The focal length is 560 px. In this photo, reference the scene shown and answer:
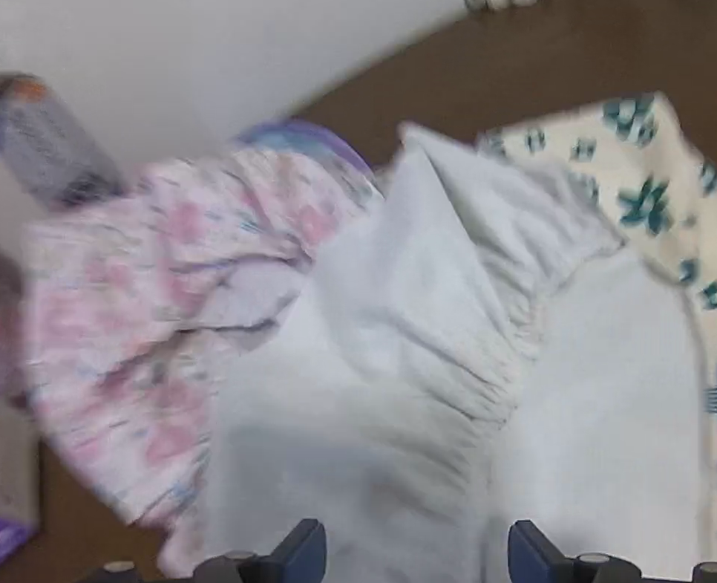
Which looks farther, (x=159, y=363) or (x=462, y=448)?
(x=159, y=363)

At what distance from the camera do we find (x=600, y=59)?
363mm

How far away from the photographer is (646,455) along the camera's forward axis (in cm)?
17.7

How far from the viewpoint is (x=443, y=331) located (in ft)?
0.72

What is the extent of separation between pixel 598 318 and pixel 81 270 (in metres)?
0.27

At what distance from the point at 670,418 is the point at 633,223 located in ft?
0.34

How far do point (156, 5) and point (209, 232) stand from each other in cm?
26.9

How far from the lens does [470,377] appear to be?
0.704 feet

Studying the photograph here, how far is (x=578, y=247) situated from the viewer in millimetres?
244

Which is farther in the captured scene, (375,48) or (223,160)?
(375,48)

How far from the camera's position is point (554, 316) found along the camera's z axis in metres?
0.23

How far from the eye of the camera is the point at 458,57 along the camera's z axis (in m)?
0.44

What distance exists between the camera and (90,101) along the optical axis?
0.41 metres

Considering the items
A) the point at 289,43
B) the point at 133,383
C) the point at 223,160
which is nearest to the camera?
the point at 133,383

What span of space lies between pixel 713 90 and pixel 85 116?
1.572 feet

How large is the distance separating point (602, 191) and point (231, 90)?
0.34 meters

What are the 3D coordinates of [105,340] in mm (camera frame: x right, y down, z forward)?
(-134, 20, 269)

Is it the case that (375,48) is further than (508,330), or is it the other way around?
(375,48)

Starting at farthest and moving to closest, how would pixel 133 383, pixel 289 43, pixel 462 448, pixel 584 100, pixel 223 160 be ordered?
1. pixel 289 43
2. pixel 584 100
3. pixel 223 160
4. pixel 133 383
5. pixel 462 448

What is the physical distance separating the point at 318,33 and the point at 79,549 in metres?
0.45

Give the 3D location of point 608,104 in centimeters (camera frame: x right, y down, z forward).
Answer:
(14.3, -11.8, 29.3)

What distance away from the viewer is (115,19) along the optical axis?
1.265 feet

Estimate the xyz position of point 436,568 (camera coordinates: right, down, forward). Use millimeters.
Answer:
(27, 99, 179)
